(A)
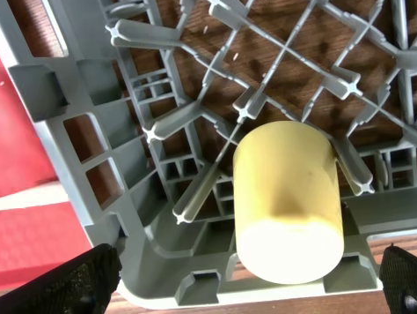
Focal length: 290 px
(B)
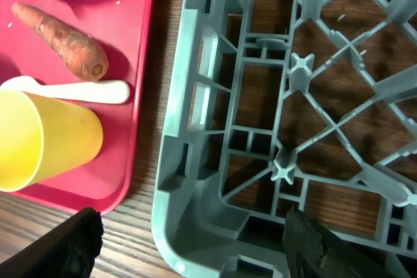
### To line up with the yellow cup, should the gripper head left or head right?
left

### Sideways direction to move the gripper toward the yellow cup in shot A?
right

